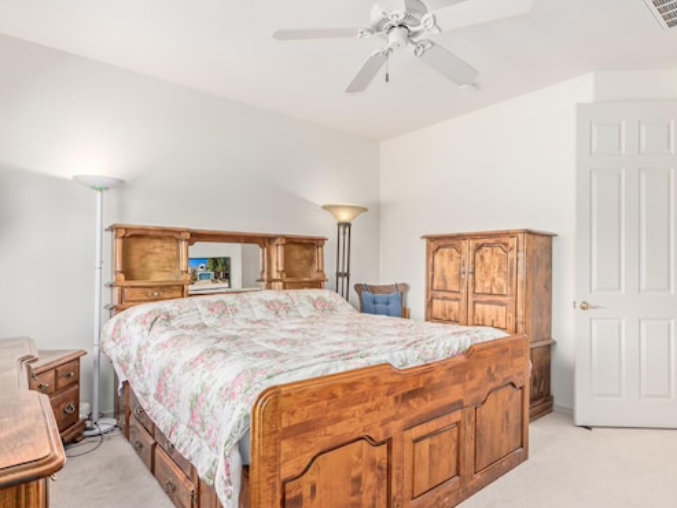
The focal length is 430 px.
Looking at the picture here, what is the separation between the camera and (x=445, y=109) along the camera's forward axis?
14.3 feet

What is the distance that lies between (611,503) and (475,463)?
0.72 meters

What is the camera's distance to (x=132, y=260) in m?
3.56

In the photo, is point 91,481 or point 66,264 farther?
point 66,264

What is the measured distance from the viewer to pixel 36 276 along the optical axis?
10.6 feet

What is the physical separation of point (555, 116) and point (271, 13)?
2554 millimetres

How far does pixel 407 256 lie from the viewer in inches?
199

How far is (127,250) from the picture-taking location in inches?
139

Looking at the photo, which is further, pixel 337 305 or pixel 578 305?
pixel 337 305

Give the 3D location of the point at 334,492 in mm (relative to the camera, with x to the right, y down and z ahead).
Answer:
(-15, 924, 1630)

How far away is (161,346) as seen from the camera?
240 cm

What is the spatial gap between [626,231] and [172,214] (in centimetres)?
378

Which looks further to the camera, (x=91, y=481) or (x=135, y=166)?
(x=135, y=166)

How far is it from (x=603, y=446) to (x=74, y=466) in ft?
11.4

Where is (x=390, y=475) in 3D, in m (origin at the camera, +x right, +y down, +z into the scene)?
(0.23, 0.96, 1.81)

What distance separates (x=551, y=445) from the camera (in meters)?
2.89

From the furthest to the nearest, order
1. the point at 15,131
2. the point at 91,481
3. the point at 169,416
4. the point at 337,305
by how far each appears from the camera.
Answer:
1. the point at 337,305
2. the point at 15,131
3. the point at 91,481
4. the point at 169,416

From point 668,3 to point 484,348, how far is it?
2281 millimetres

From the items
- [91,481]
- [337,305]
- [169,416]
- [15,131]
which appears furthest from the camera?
[337,305]

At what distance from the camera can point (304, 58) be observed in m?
3.31

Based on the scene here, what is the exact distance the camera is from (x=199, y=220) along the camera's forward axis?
3.98m

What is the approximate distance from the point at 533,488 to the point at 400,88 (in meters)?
3.22

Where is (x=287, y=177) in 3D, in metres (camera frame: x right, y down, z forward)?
(-0.53, -0.80, 4.59)
